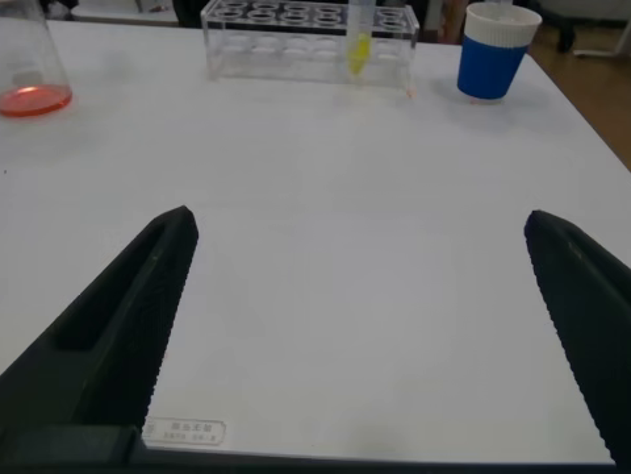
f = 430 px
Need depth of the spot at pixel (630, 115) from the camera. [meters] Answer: 2.065 m.
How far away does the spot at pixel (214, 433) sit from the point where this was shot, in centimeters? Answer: About 21.2 cm.
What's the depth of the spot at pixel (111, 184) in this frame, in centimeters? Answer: Approximately 35.9 cm.
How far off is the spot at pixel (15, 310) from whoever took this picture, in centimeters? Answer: I'd say 26.4 cm.
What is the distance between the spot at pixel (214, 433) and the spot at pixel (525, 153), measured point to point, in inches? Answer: That's roughly 14.7 in.
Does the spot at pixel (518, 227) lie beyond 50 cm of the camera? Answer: nope
